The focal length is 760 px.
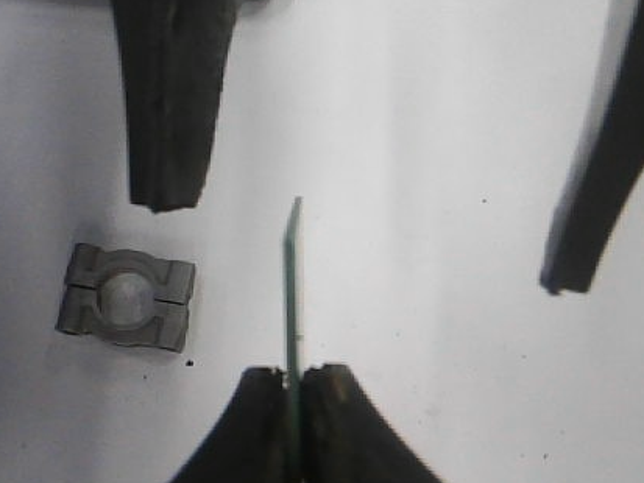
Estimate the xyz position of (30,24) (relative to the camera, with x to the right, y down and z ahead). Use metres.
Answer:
(-0.141, -0.105, 0.367)

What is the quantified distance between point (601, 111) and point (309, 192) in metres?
0.233

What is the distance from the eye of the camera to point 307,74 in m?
0.371

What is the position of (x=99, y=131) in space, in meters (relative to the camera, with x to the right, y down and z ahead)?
(-0.103, -0.051, 0.352)

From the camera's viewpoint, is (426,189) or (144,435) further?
(426,189)

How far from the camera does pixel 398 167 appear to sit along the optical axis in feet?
1.174

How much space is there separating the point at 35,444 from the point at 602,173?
0.854 feet

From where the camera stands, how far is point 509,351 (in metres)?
0.333

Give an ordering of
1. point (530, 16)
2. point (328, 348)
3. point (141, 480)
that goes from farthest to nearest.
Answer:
point (530, 16), point (328, 348), point (141, 480)

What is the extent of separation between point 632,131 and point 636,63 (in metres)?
0.010

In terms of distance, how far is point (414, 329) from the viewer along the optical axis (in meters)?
0.333

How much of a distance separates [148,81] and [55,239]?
0.221 metres

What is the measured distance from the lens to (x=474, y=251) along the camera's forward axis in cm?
34.7

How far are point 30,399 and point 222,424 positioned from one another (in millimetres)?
236

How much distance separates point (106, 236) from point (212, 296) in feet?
0.180

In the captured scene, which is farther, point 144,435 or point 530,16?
point 530,16

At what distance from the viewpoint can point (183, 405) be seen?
12.38 inches

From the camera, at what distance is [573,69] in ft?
1.252

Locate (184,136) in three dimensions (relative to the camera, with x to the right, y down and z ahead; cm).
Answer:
(-2.5, -1.9, 13.9)

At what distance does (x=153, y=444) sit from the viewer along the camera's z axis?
1.013 feet

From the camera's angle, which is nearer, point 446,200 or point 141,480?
point 141,480

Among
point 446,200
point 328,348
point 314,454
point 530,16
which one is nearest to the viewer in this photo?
point 314,454

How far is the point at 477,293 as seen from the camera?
0.341m
